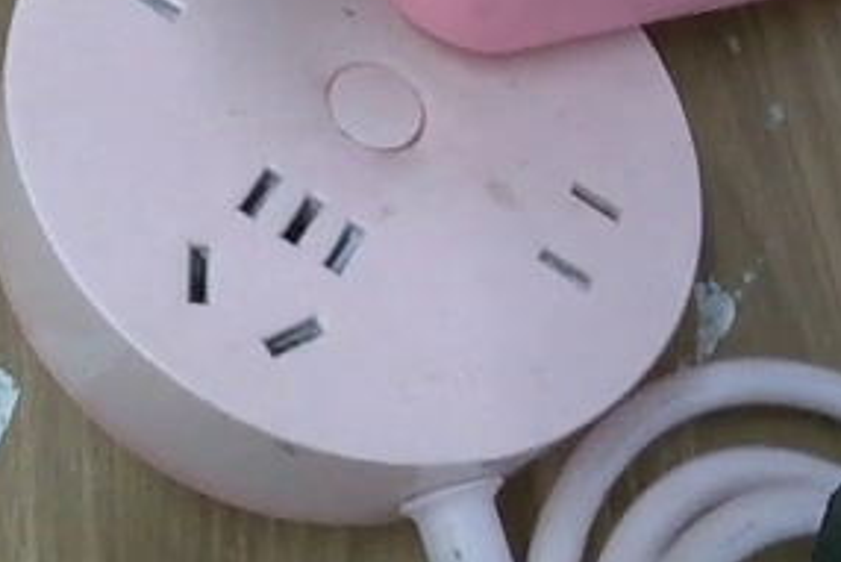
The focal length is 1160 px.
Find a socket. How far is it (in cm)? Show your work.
Pixel: (342, 260)
Endpoints: (17, 2), (621, 395)
Size in the image = √((621 − 17)² + (395 − 2)²) = 721 px
Real size ≈ 9.8 cm
Depth = focal length × real size / size in the image = 1160 × 9.8 / 721 = 15.8 cm
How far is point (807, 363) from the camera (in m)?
0.19
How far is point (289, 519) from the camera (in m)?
0.16
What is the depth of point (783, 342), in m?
0.20
